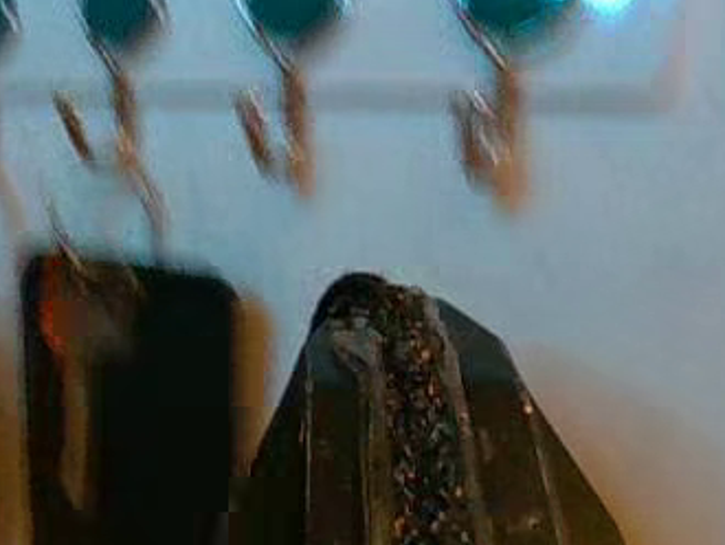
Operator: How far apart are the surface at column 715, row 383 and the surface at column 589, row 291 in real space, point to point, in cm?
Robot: I get 2.3 cm.
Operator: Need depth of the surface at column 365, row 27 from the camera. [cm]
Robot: Estimated at 15.9 cm.
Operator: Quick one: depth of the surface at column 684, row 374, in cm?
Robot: The depth is 14.4 cm.
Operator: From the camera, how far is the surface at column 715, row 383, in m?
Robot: It's about 0.142 m away.
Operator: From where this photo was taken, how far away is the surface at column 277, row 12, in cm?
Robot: The surface at column 277, row 12 sits about 16.5 cm away.
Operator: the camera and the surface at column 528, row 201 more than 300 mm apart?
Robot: Nope
